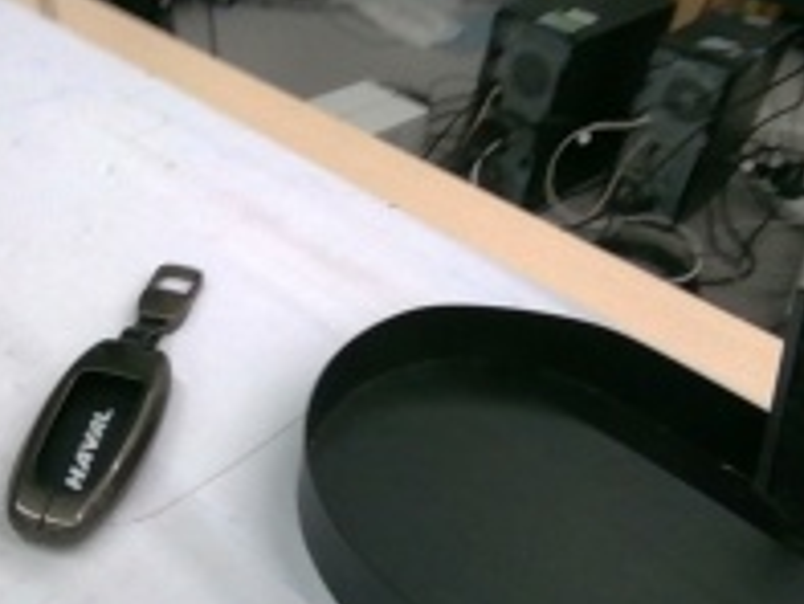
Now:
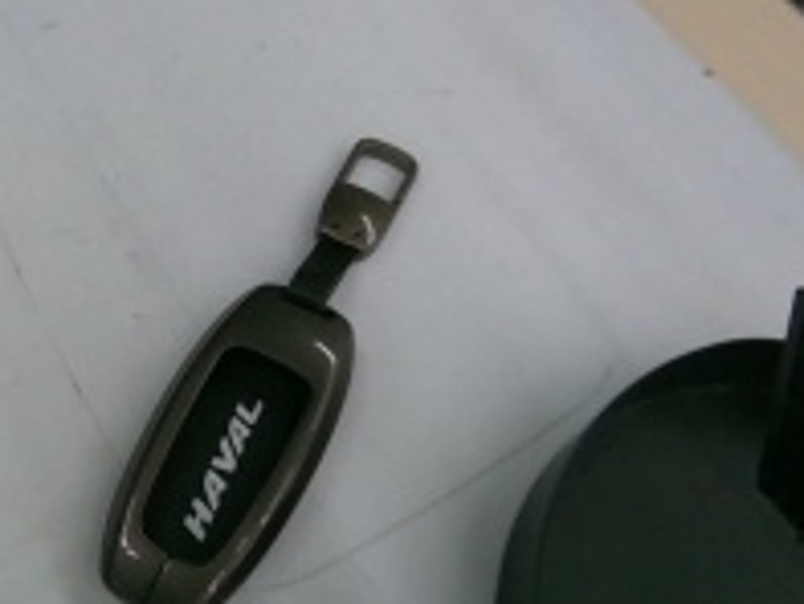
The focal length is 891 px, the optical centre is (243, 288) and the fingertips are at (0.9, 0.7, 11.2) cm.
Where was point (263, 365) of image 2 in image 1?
[107, 381]
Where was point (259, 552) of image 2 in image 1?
[119, 486]
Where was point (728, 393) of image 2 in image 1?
[435, 366]
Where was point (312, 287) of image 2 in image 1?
[136, 339]
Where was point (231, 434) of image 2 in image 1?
[92, 429]
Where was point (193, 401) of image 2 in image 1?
[61, 406]
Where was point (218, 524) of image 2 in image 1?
[89, 478]
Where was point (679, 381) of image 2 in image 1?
[398, 359]
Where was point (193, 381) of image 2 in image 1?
[59, 396]
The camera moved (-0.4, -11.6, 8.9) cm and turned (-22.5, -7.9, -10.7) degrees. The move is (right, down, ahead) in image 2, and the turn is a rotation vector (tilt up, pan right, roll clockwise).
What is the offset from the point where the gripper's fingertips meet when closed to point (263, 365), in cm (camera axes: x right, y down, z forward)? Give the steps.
In image 1: (107, 381)
Lens distortion: small
With the camera's turn undone = (107, 381) rotated by (22.5, 7.9, 10.7) degrees = (247, 9)
Disparity in y = 9 - 365 = -356 px
Pixels from centre = 9 - 288 = -279 px
Depth = (focal length · move down - pixels from centre · move ahead) / disparity = (891 · (-11.6) - (-279) · 8.9) / (-356) = (-10335.6 - (-2483.1)) / (-356) = -7852.5 / (-356) = 22.1 cm
Right of the camera = (x - centre x) · depth / focal length = (263 - 243) · 22.1 / 891 = 0.5 cm
Down from the camera = (y - centre y) · depth / focal length = (365 - 288) · 22.1 / 891 = 1.9 cm
Offset = (right, down, depth) - fingertips = (0.5, 1.9, 22.1) - (0.9, 0.7, 11.2) = (-0.4, 1.2, 10.9) cm
Between the fingers? no
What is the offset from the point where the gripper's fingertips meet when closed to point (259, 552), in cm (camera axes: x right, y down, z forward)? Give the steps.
In image 1: (119, 486)
Lens distortion: small
With the camera's turn undone = (119, 486) rotated by (22.5, 7.9, 10.7) degrees = (243, 118)
Disparity in y = 118 - 552 = -434 px
Pixels from centre = 118 - 288 = -170 px
Depth = (focal length · move down - pixels from centre · move ahead) / disparity = (891 · (-11.6) - (-170) · 8.9) / (-434) = (-10335.6 - (-1513)) / (-434) = -8822.6 / (-434) = 20.3 cm
Right of the camera = (x - centre x) · depth / focal length = (259 - 243) · 20.3 / 891 = 0.4 cm
Down from the camera = (y - centre y) · depth / focal length = (552 - 288) · 20.3 / 891 = 6.0 cm
Offset = (right, down, depth) - fingertips = (0.4, 6.0, 20.3) - (0.9, 0.7, 11.2) = (-0.5, 5.3, 9.1) cm
Between the fingers? no
